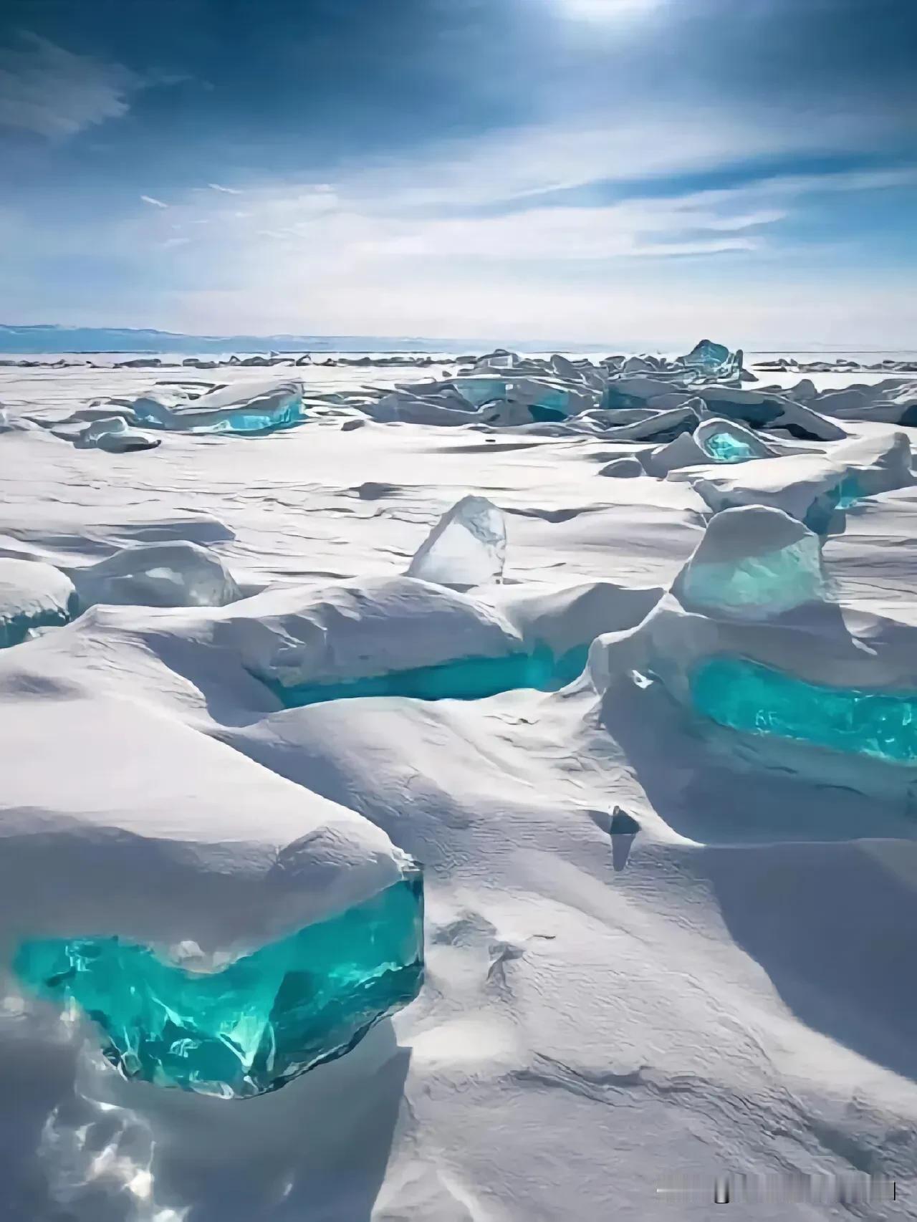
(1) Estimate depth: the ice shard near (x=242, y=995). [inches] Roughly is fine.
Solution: 61 in
